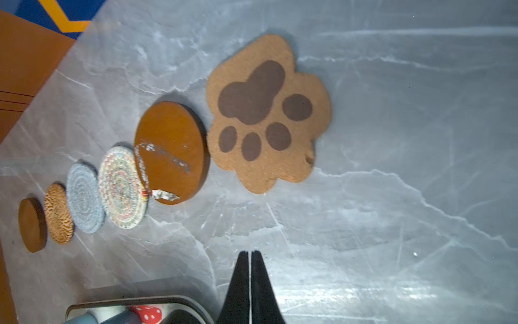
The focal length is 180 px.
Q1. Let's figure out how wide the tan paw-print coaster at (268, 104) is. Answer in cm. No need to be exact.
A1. 12

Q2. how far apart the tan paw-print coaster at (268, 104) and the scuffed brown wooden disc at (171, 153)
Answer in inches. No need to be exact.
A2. 5

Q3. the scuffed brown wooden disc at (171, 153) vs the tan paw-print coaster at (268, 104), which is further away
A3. scuffed brown wooden disc

